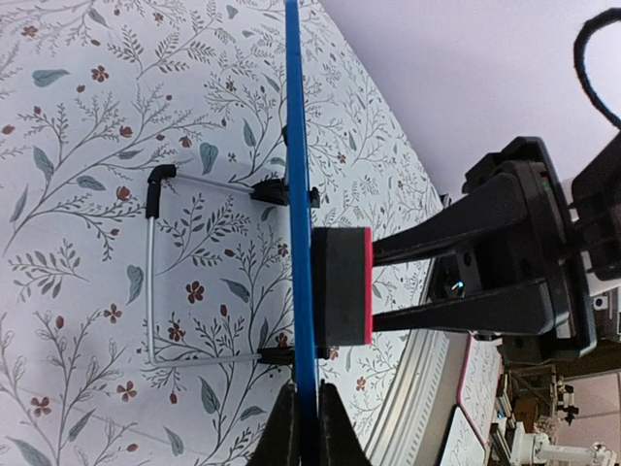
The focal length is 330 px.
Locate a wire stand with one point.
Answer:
(150, 282)

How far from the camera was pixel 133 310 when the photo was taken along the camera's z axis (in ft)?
0.674

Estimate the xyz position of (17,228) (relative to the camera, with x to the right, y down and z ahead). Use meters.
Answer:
(-0.188, 0.000, 0.157)

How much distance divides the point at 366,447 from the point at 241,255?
0.894 ft

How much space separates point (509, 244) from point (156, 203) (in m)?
0.233

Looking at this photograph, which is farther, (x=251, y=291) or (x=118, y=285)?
(x=251, y=291)

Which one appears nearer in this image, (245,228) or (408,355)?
(245,228)

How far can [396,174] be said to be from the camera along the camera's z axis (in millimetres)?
555

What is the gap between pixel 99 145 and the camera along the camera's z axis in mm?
212

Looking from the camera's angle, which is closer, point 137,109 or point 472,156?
point 137,109

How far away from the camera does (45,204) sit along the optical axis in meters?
0.174

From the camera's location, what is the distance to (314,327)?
0.324 ft

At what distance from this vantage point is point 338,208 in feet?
1.327

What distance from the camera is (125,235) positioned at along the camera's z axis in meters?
0.215

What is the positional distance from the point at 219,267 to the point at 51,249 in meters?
0.135

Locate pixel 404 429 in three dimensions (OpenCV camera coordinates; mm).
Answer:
(135, 281, 392)

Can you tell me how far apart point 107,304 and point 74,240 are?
0.161ft

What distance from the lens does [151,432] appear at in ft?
0.608
